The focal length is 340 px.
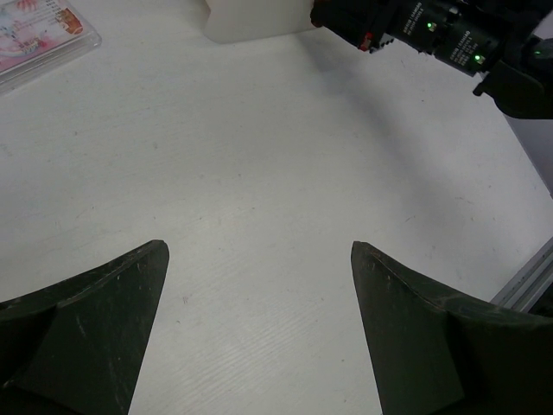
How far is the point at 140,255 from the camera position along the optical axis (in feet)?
0.403

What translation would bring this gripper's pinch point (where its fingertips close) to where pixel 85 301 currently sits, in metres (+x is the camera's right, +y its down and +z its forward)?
(-0.042, 0.007, -0.063)

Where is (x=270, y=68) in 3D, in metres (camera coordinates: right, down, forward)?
(0.000, -0.177, 0.421)

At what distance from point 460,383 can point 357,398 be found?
32.9cm

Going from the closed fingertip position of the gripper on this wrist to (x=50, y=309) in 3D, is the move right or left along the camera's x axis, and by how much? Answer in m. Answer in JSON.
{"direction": "left", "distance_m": 0.043}

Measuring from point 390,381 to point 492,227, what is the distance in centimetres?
50.9

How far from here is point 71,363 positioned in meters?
0.081

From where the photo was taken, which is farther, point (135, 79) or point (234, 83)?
point (234, 83)

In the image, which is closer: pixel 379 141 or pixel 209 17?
pixel 209 17

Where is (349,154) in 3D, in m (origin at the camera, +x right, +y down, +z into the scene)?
(0.102, -0.072, 0.435)

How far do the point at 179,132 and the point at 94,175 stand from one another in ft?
0.302

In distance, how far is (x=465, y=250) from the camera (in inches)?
18.63

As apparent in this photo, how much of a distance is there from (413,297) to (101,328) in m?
0.085

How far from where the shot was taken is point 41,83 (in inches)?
12.07

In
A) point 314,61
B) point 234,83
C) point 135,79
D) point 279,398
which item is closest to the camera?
point 279,398

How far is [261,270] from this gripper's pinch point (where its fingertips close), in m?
0.198

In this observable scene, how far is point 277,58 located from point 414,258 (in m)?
0.309

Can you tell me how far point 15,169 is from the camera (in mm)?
280

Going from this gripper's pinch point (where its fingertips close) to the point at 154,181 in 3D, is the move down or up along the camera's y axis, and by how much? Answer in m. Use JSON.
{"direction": "up", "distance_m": 0.044}

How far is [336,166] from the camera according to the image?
421 mm

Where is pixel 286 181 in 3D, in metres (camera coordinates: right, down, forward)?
(0.019, -0.033, 0.385)

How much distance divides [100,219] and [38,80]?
0.141m

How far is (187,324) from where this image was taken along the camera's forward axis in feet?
0.986

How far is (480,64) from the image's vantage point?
0.324 metres

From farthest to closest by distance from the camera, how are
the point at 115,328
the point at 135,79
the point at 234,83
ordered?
the point at 234,83 → the point at 135,79 → the point at 115,328

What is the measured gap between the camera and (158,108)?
34.6 cm
